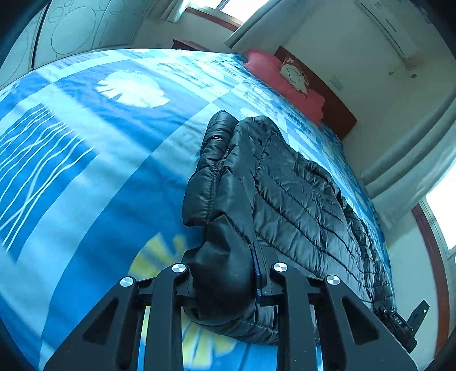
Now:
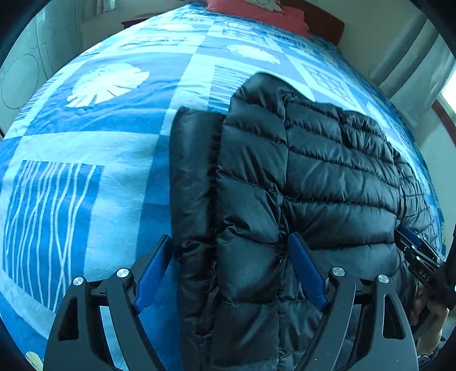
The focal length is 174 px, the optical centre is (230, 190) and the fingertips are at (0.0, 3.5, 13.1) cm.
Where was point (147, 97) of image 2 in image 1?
[156, 119]
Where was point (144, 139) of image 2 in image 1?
[137, 152]
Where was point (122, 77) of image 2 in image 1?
[147, 92]
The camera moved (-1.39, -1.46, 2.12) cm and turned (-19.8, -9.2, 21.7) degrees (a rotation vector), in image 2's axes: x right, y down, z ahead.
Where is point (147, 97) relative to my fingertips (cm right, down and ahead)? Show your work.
Same point in image 1: (156, 119)
Lens distortion: too large to triangulate
Depth by eye ≈ 16.4 cm
Right of the camera ≈ -9.7 cm
Down from the camera ≈ -10.9 cm
From the fingertips = (right, down, depth) - fingertips = (-9.7, -10.9, 16.4) - (0.0, 3.5, 13.1) = (-9.7, -14.4, 3.3) cm
Between the fingers? no
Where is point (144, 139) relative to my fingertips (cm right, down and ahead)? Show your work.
Same point in image 1: (137, 152)
Lens distortion: too large to triangulate
Depth by eye ≈ 14.1 cm
Right of the camera ≈ -7.9 cm
Down from the camera ≈ -4.7 cm
From the fingertips = (right, down, depth) - fingertips = (-7.9, -4.7, 14.1) - (0.0, 3.5, 13.1) = (-7.9, -8.2, 1.0) cm
Between the fingers? no
